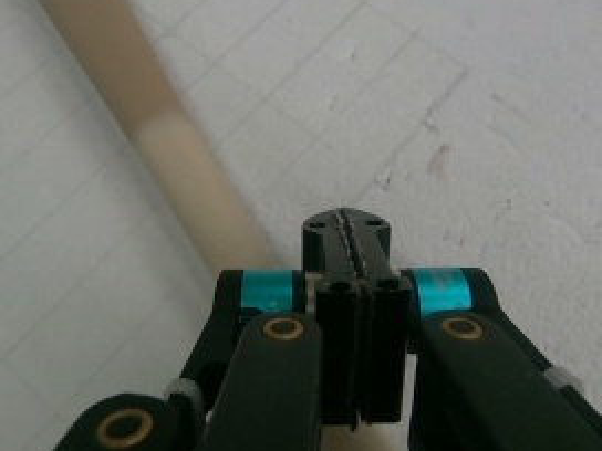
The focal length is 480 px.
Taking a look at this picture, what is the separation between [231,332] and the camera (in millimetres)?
72

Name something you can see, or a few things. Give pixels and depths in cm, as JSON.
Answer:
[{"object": "handle", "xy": [144, 111], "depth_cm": 13.6}]

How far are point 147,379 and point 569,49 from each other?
0.506 ft

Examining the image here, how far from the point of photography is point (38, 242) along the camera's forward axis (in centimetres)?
12.2

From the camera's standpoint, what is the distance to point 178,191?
5.06 inches

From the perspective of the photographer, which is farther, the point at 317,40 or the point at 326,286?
the point at 317,40

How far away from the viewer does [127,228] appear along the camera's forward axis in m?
0.125

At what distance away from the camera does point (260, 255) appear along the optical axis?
4.70 inches

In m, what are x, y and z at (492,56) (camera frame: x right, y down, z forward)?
(0.058, -0.051, 0.148)

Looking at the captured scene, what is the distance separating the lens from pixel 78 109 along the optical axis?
5.38 inches

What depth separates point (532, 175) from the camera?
134 millimetres

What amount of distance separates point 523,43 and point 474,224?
0.064 metres

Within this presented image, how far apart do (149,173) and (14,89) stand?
0.050m

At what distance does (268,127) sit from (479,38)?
0.236ft

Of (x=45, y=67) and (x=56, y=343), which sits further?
(x=45, y=67)

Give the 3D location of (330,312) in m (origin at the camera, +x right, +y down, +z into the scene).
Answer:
(0.004, 0.013, 0.072)

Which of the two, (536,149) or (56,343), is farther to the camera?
(536,149)

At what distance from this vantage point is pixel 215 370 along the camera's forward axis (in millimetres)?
68
